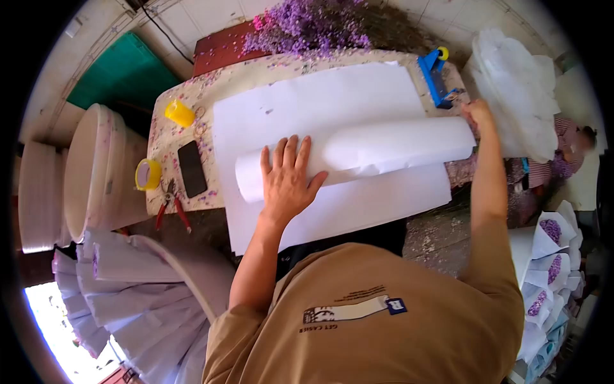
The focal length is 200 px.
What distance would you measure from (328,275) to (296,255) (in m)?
0.157

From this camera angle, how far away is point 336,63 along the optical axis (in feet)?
1.668

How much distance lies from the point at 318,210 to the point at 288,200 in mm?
155

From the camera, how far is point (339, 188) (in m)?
0.504

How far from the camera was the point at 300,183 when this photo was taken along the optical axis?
0.367 m

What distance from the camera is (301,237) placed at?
48.8cm

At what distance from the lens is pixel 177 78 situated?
0.696 meters

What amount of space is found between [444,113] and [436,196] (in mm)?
290

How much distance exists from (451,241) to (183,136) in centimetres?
157.8

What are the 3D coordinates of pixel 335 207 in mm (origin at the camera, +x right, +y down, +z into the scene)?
(55, 20, 497)

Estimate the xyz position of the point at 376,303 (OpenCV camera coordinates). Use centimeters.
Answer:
(8.4, 14.0, 22.9)

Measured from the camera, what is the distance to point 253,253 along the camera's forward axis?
0.350m

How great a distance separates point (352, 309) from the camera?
23.2cm

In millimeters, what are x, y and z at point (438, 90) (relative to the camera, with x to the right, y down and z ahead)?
(406, -356, 473)

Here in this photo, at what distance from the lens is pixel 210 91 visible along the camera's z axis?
51.2cm

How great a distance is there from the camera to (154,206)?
506 mm
